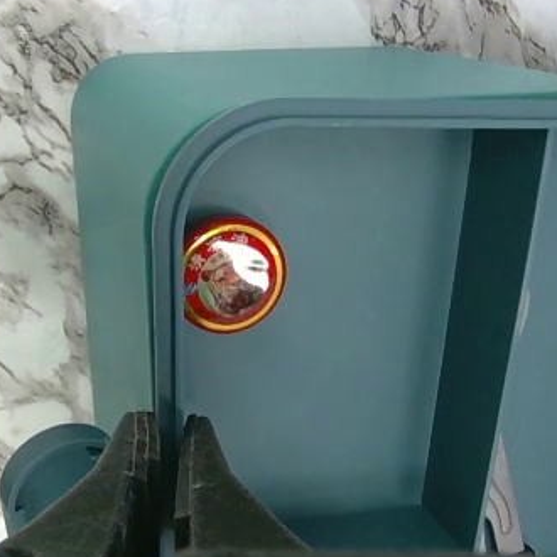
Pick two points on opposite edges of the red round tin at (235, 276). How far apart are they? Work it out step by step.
Real span ≈ 2.8 cm
Edges: (235, 216), (235, 331)
Apparent span = 331 − 216 = 115 px
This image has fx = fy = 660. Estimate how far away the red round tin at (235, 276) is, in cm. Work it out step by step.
Depth = focal length × real span / apparent span = 660 × 2.8 / 115 = 16.1 cm
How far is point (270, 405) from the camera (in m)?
0.190
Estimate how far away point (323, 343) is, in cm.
18.7
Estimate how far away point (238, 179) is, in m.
0.158
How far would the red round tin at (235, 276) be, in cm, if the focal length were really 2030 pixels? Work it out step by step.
Depth = focal length × real span / apparent span = 2030 × 2.8 / 115 = 49.4 cm
